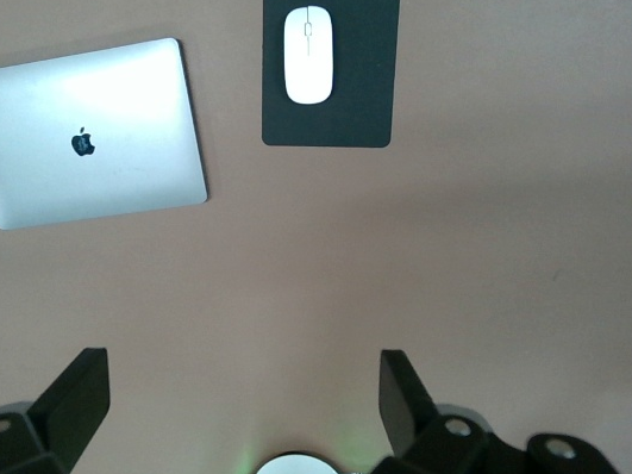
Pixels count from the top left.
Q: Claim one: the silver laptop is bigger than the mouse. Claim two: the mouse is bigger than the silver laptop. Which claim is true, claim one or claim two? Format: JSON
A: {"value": "claim one"}
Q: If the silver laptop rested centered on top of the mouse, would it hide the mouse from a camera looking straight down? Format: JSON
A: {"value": "yes"}
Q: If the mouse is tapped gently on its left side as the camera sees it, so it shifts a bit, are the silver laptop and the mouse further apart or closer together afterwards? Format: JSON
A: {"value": "further apart"}
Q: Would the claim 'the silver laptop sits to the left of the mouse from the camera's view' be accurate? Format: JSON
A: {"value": "yes"}
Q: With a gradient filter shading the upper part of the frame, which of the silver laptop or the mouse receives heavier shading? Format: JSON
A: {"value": "the mouse"}
